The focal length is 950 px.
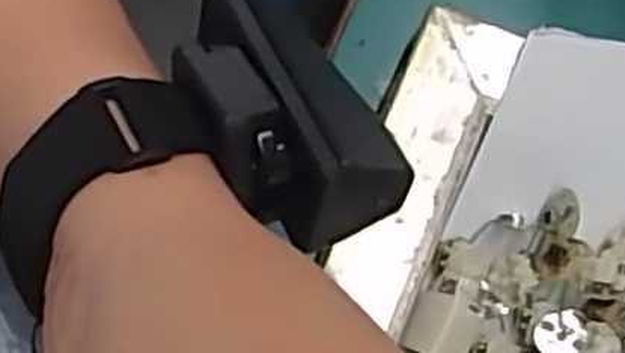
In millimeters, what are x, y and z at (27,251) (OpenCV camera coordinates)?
(-65, 17, 213)

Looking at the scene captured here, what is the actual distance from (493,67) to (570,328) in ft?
0.28

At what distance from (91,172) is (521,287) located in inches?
5.69

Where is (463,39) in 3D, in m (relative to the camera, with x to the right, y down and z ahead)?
(0.047, -0.043, 0.312)

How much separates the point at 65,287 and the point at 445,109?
0.15 m

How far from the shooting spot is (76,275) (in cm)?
19.7

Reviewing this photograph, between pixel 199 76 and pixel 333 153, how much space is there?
0.04 m

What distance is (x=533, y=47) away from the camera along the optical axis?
1.018 feet

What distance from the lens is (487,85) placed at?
0.31m

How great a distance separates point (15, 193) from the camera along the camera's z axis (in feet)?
0.71

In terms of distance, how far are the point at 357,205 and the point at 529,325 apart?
94 millimetres

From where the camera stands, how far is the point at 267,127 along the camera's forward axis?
0.22 meters

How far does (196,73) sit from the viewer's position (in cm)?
22.1

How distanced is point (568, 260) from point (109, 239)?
156mm

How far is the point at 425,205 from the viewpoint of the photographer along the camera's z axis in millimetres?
295

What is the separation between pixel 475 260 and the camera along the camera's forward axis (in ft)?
0.97

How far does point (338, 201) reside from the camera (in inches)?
8.76

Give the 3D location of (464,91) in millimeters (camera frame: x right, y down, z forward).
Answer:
(48, -27, 309)
